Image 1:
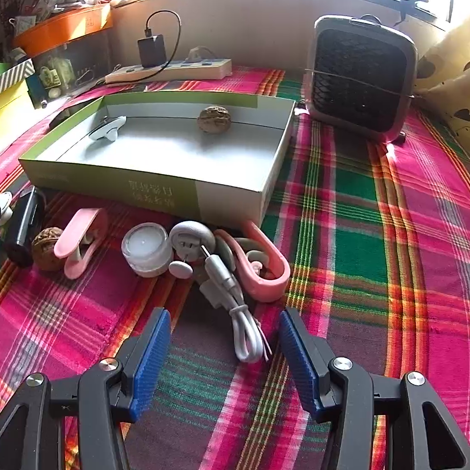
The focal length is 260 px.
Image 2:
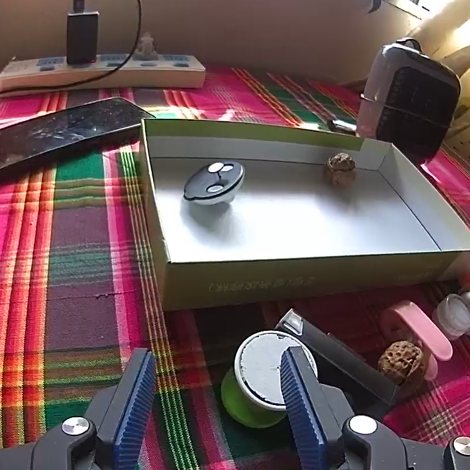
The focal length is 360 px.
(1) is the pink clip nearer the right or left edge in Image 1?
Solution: left
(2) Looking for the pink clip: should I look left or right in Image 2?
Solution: right
